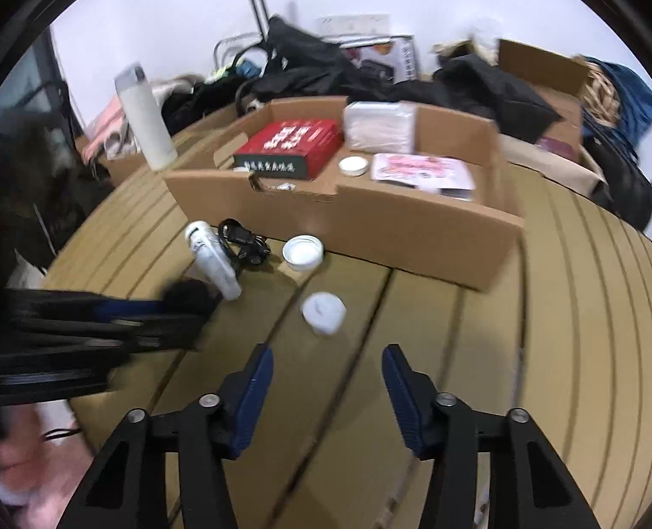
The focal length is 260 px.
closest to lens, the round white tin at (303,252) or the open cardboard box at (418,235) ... the open cardboard box
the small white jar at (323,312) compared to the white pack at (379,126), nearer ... the small white jar
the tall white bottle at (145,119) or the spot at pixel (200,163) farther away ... the tall white bottle at (145,119)
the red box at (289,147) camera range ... 11.0 inches
